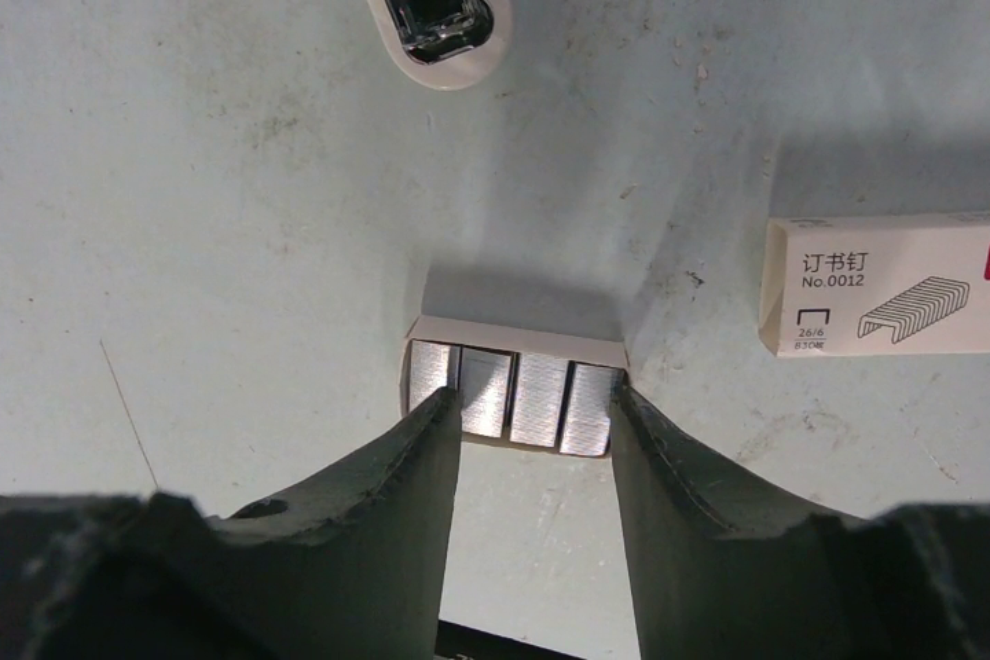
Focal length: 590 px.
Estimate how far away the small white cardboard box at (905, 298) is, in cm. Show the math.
Real size: about 3.1 cm
Edge pixels: (903, 218), (907, 354)
Size in pixels = sqrt((907 - 903)^2 + (354 - 218)^2) = 136 px
Distance from the camera = focal length * real size / size in pixels = 590 * 3.1 / 136 = 13.4 cm
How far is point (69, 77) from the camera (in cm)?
13.6
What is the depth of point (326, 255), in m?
0.151
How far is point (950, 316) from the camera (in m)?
0.129
